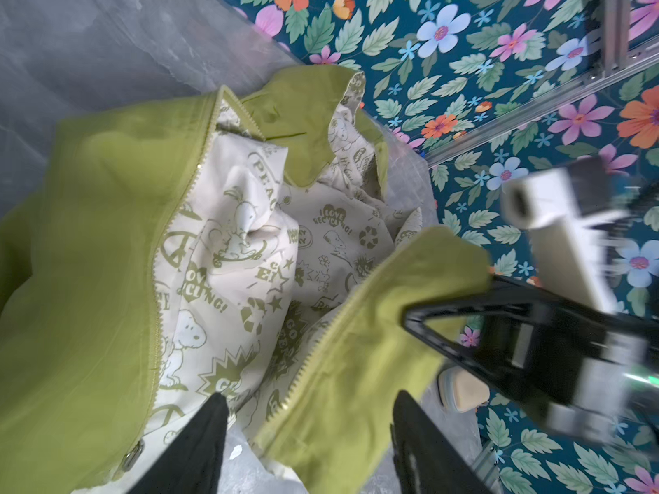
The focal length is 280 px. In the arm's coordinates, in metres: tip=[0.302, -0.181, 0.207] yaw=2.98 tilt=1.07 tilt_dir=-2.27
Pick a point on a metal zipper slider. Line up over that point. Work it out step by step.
Metal zipper slider: pixel (132, 457)
Spot straight below the gripper: (163, 390)
Offset right in the picture ≈ -0.006 m
Offset up in the picture ≈ -0.040 m
Picture right, in the arm's axes = (cos(yaw), sin(yaw)) = (cos(2.98), sin(2.98)) = (-0.987, 0.161)
Picture up, in the arm's axes = (-sin(yaw), cos(yaw)) = (-0.161, -0.987)
Move = offset right × picture right + offset up × picture up = -0.006 × (-0.987, 0.161) + (-0.040) × (-0.161, -0.987) = (0.012, 0.039) m
Target = tip + move = (0.302, -0.181) + (0.012, 0.039) = (0.314, -0.142) m
Length of the move = √(0.012² + 0.039²) = 0.041 m
Lined up before the move (within 0.02 m)? 0.041 ≥ 0.02, so no
